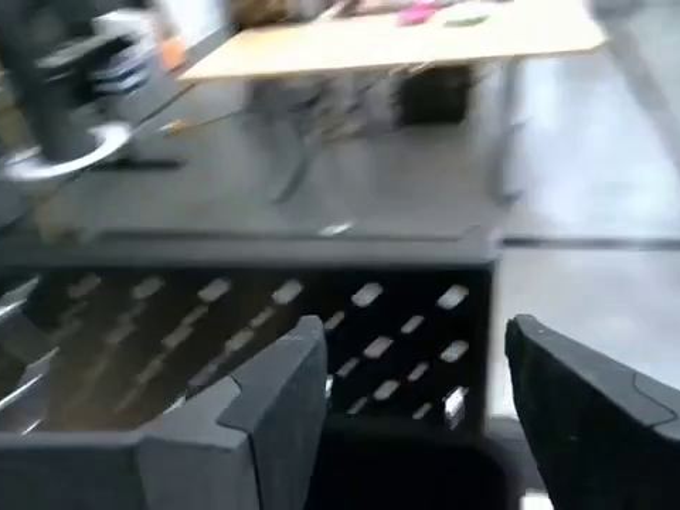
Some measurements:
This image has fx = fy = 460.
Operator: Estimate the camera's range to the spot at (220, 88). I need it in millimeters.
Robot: Close to 4073 millimeters.
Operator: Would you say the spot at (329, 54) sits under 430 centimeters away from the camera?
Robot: Yes.
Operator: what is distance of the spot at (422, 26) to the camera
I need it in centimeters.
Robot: Roughly 212.9 centimeters.
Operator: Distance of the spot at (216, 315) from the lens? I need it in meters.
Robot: The camera is 0.161 meters from the spot at (216, 315).
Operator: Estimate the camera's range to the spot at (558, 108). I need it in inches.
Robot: I'd estimate 106.5 inches.
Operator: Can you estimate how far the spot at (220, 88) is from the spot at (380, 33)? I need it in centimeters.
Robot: approx 230.5 centimeters
